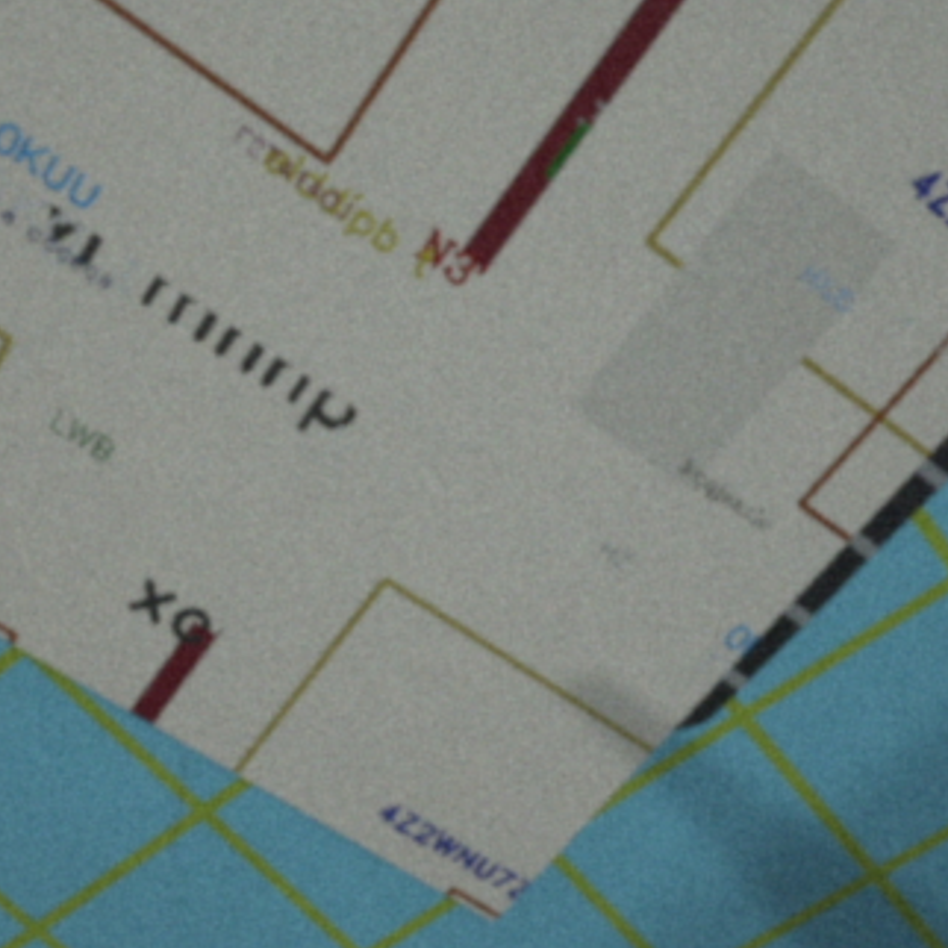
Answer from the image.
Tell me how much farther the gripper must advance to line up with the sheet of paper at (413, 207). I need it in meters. About 0.118 m.
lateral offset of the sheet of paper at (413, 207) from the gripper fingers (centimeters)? 1.0 cm to the left.
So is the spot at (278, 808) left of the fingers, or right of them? Left.
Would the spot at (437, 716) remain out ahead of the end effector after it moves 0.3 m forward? No.
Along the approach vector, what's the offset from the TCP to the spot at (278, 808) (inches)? About 4.4 in.
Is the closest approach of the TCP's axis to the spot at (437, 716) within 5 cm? No.
